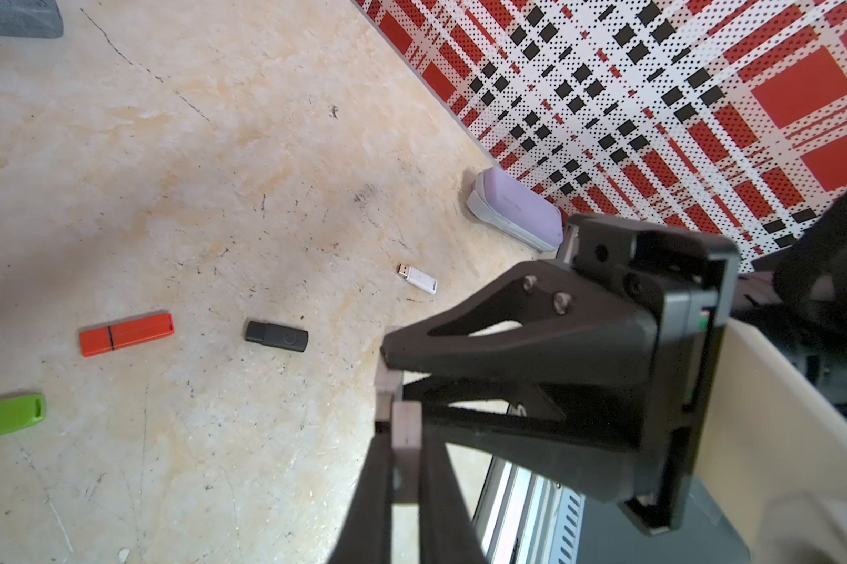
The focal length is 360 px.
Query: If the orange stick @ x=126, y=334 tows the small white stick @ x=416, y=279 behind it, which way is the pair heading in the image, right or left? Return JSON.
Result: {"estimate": "left"}
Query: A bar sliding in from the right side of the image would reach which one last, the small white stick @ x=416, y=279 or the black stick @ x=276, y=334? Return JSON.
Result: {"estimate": "the black stick"}
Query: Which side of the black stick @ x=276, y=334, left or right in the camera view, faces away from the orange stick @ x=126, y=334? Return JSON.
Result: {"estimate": "right"}
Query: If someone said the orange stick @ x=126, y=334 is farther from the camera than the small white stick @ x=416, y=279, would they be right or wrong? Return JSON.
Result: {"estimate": "wrong"}
